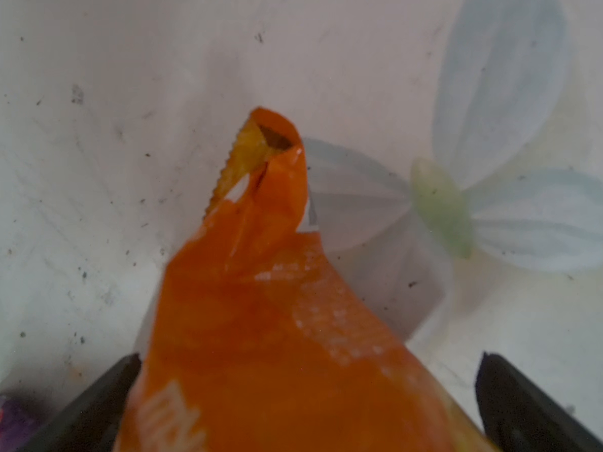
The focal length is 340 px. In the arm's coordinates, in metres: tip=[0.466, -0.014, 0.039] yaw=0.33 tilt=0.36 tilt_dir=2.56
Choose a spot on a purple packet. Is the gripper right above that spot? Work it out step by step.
Purple packet: pixel (9, 427)
Spot straight below the gripper: (322, 321)
Error right in the image ~ -0.123 m
Error up in the image ~ -0.048 m
Image right, in the arm's axes = (cos(yaw), sin(yaw)) = (cos(0.33), sin(0.33)) = (0.946, 0.324)
Image up, in the arm's axes = (-sin(yaw), cos(yaw)) = (-0.324, 0.946)
Move = error right * image right + error up * image up = -0.123 * (0.946, 0.324) + (-0.048) * (-0.324, 0.946) = (-0.101, -0.085) m
New position = tip + move = (0.466, -0.014) + (-0.101, -0.085) = (0.365, -0.099) m
Length of the move = sqrt((-0.101)**2 + (-0.085)**2) = 0.132 m
Lined up (within 0.02 m)? 0.132 >= 0.02, so no
